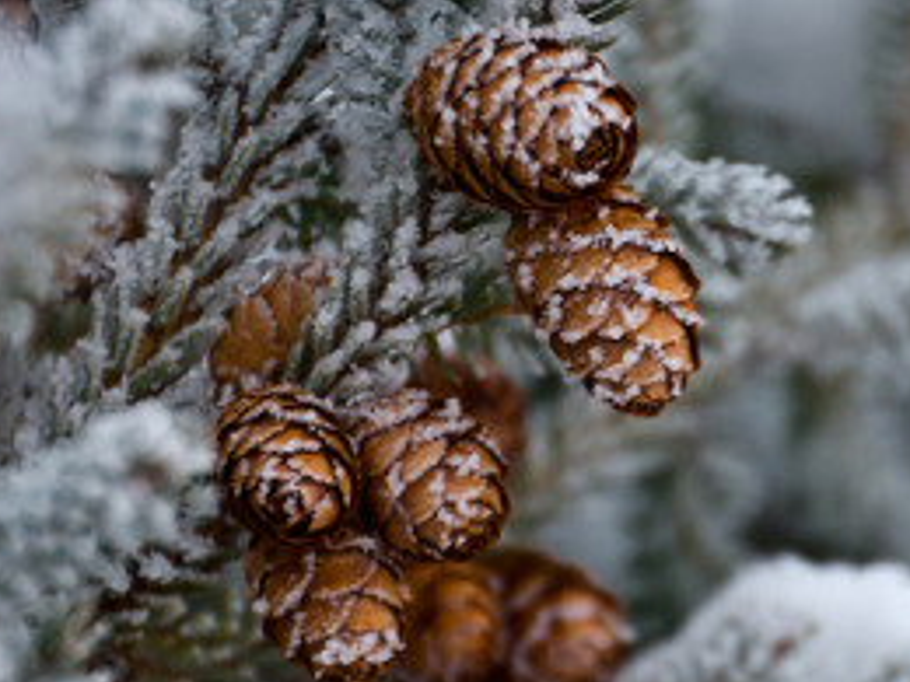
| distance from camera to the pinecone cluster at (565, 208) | 0.259 metres |
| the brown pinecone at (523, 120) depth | 0.245 metres |
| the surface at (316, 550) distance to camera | 0.263 metres |
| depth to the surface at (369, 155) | 0.266 metres |
